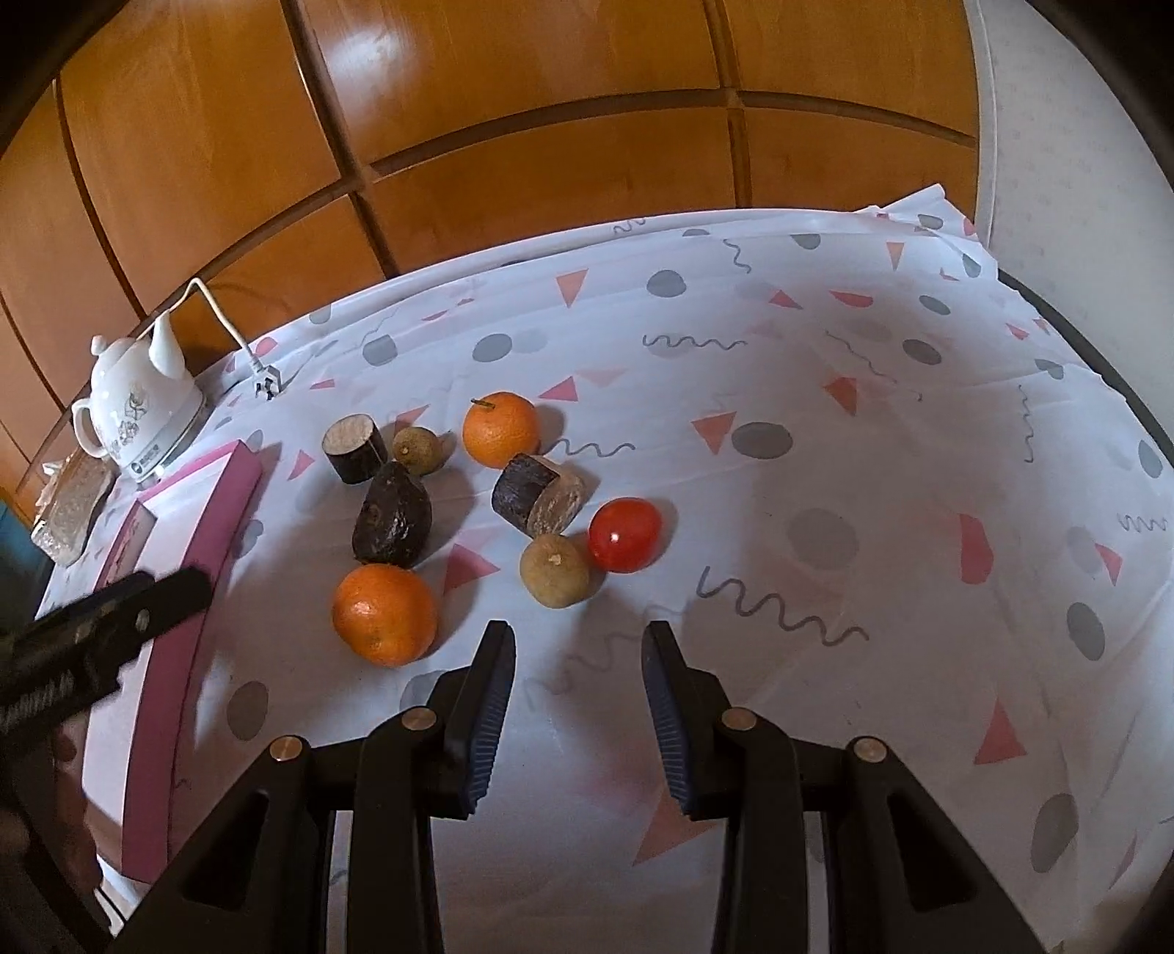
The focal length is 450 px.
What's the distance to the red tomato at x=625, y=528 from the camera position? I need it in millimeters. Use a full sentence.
In this image, the depth of the red tomato at x=625, y=528 is roughly 163 mm.

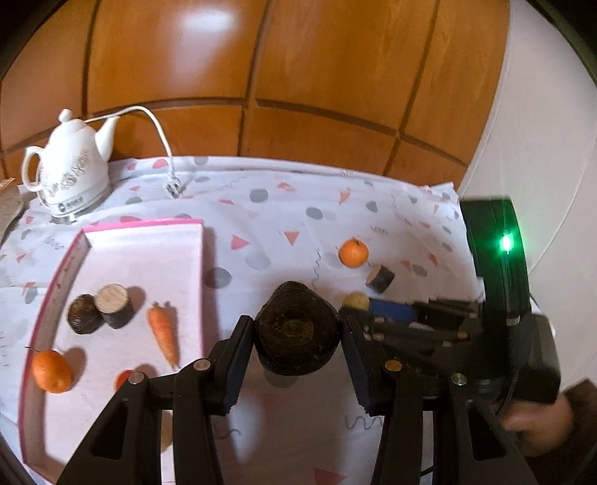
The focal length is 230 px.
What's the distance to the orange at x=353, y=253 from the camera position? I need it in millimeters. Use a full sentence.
In this image, the depth of the orange at x=353, y=253 is roughly 295 mm.

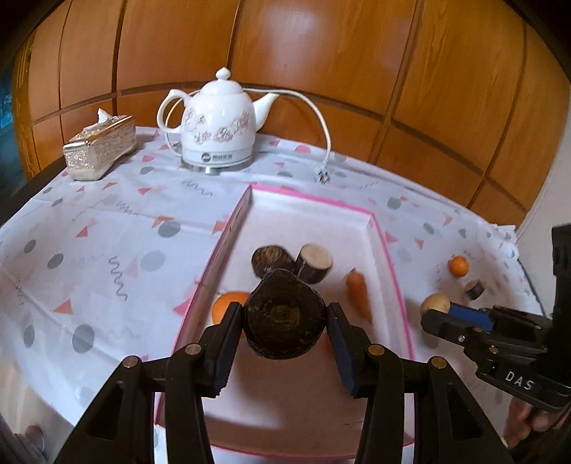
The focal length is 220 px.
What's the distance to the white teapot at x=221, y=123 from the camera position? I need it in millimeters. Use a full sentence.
In this image, the depth of the white teapot at x=221, y=123 is roughly 316 mm.

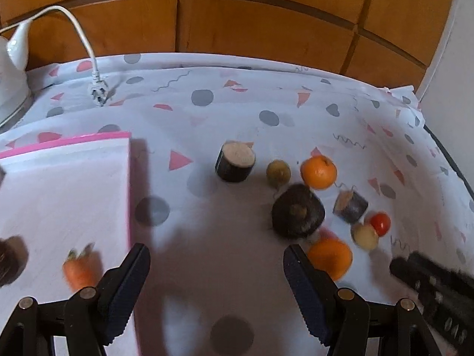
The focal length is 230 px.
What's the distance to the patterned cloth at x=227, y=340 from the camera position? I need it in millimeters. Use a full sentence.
In this image, the depth of the patterned cloth at x=227, y=340 is roughly 134 mm.

